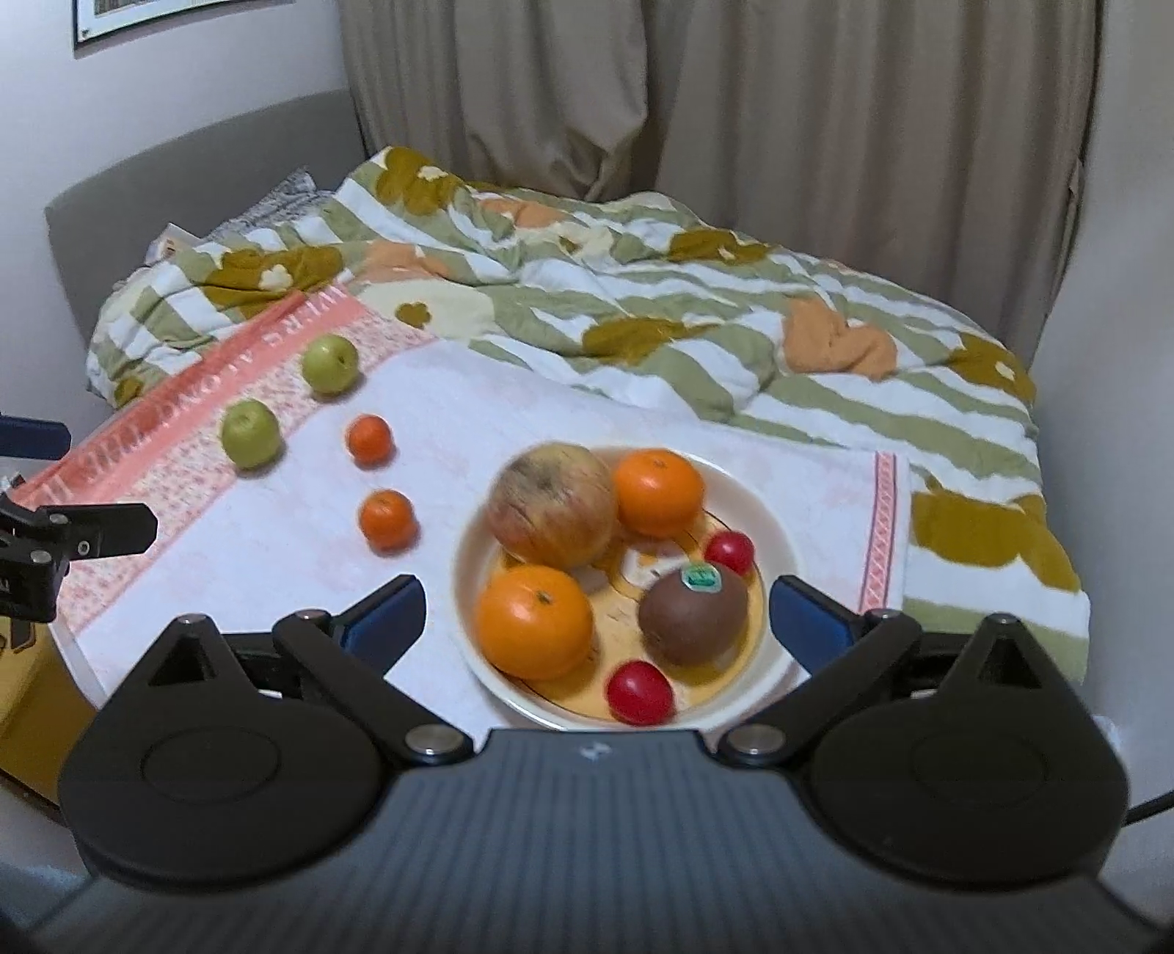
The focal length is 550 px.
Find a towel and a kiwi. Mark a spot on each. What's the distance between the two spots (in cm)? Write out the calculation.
Towel: pixel (246, 551), depth ≈ 33.0 cm
Kiwi: pixel (690, 614), depth ≈ 26.0 cm
Offset in the image plane ≈ 29.4 cm
Depth offset = 33.0 − 26.0 = 7.0 cm
Total distance = √(offset in the image plane² + depth offset²) = √(29.4² + 7.0²) = 30.2 cm
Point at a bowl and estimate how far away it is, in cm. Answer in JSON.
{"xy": [698, 690], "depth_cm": 26.7}
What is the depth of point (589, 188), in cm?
145.7
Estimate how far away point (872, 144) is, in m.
1.058
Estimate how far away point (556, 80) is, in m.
1.212
